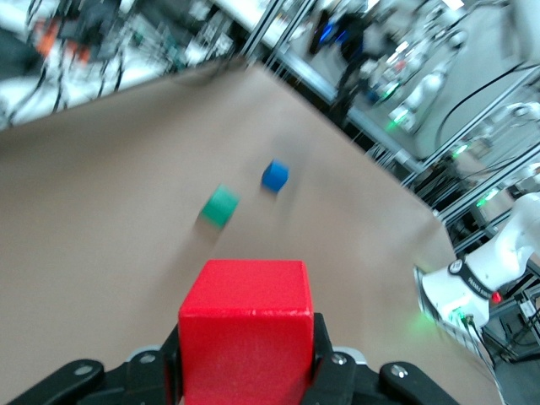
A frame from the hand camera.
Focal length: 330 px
The front-to-back separation from the red block seen at (245, 329) back to pixel (117, 356) is 27.9 centimetres.
The front-to-back separation from pixel (394, 374) back to pixel (220, 99) is 92.8 centimetres.
The front-to-back separation from pixel (134, 375) back to pixel (191, 34) is 108.3 centimetres.
Taking depth into account, pixel (263, 332) and the red block seen at (245, 329) are 0.6 centimetres apart.
Relative to the camera, pixel (263, 332) sits at a depth of 11.2 centimetres.
Relative to the camera, pixel (60, 384) sits at a depth of 9.9 centimetres.
